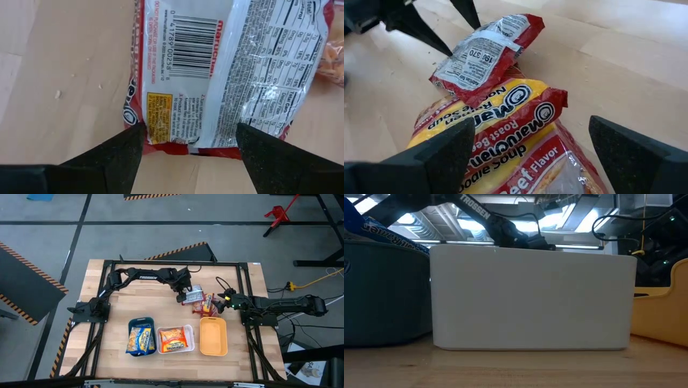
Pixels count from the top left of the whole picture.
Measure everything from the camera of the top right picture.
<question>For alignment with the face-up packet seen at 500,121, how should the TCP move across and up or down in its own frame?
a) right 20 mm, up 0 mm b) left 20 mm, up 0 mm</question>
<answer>b</answer>
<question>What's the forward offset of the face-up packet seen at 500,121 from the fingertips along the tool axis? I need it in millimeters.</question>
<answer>6 mm</answer>
